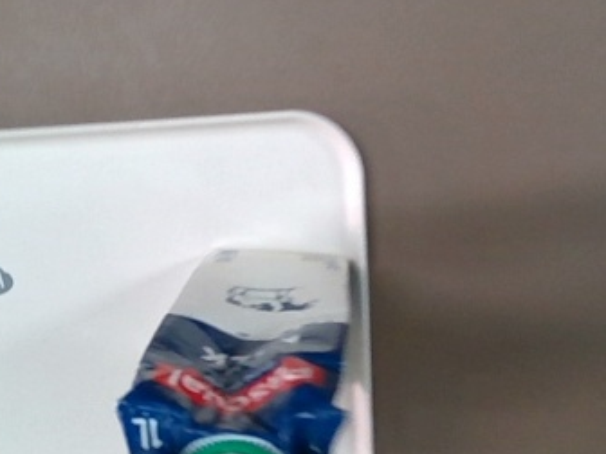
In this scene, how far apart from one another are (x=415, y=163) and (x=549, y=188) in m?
0.068

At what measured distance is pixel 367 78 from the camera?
1.145 feet

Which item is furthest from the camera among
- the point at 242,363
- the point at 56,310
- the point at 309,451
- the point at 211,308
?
the point at 56,310

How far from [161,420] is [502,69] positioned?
0.246 m

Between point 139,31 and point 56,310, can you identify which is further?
point 56,310

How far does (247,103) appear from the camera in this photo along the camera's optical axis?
35.3 centimetres

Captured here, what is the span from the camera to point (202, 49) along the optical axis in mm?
350

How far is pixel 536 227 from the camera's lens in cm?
35.8

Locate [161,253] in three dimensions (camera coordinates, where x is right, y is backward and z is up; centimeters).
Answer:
(-7.4, -36.5, -1.4)

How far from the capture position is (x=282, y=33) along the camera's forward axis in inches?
13.66

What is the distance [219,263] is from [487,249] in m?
0.138

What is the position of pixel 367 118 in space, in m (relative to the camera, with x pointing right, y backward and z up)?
(0.032, -0.352, 0.054)

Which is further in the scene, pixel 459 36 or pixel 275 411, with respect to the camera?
pixel 459 36

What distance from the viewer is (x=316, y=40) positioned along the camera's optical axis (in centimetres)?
34.7

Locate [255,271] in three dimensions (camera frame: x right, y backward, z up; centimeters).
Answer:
(-2.3, -33.0, -2.1)

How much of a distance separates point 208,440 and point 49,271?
0.721ft

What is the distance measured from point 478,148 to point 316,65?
0.297 ft

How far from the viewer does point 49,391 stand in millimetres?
383

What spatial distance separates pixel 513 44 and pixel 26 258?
0.272 meters

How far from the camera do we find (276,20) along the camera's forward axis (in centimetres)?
34.6

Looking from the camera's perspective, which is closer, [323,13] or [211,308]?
[211,308]

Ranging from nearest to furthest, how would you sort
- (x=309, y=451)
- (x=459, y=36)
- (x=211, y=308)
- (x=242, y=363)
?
(x=309, y=451)
(x=242, y=363)
(x=211, y=308)
(x=459, y=36)

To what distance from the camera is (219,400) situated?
0.199 metres
